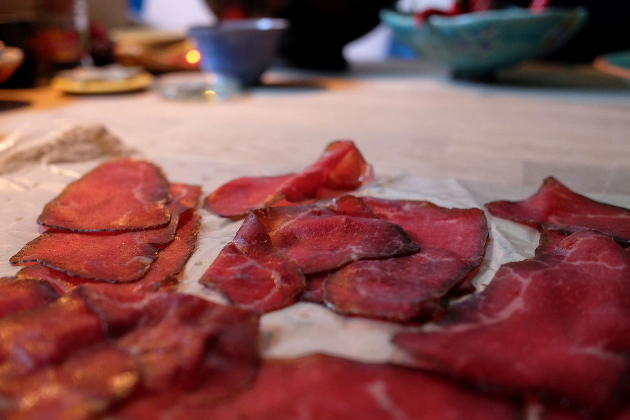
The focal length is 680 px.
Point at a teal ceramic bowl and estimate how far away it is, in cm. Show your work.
Location: (486, 36)
Endpoints: (401, 41), (582, 25)
Apparent size = sqrt((582 - 401)^2 + (41 - 25)^2) = 182 px
True size ≈ 19.1 cm
Distance = focal length * true size / apparent size = 680 * 19.1 / 182 = 71.4 cm
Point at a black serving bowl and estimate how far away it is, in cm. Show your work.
Location: (311, 15)
Endpoints: (210, 9), (394, 8)
Apparent size = sqrt((394 - 210)^2 + (9 - 8)^2) = 184 px
True size ≈ 21.6 cm
Distance = focal length * true size / apparent size = 680 * 21.6 / 184 = 79.8 cm
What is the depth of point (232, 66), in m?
0.751
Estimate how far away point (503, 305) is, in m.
0.316
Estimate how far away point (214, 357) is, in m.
0.295
